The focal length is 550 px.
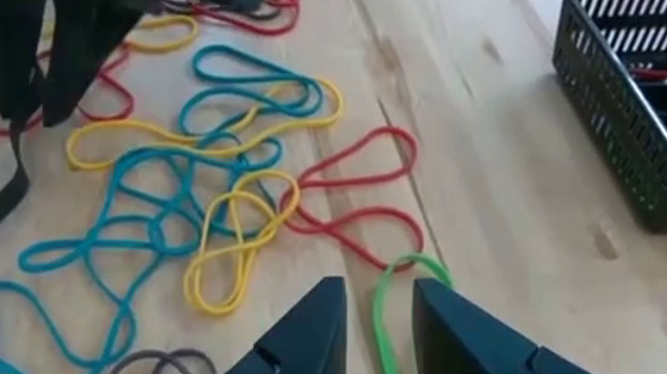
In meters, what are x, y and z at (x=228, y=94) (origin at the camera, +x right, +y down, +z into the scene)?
(-0.058, -0.051, 0.310)

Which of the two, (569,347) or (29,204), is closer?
(569,347)

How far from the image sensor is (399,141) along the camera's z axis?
29.8 cm

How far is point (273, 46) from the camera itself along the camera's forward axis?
1.108 feet

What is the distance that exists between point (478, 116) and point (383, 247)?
106 mm

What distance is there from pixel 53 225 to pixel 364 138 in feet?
0.514

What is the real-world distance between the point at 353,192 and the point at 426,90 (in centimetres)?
8.8

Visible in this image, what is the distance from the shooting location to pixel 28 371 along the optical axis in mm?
211

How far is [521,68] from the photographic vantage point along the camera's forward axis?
0.343 m

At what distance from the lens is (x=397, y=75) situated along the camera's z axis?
0.330 meters

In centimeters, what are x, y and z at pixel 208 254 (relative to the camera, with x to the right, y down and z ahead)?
(-5.4, 2.9, 23.8)

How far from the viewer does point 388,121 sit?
30.7cm

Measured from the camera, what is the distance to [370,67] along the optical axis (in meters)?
0.333

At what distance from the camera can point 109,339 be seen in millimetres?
220

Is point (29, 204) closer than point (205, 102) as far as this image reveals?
Yes

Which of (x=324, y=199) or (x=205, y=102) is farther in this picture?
(x=205, y=102)

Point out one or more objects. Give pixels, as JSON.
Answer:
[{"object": "green band", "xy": [381, 334]}]

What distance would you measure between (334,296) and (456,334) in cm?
2.2
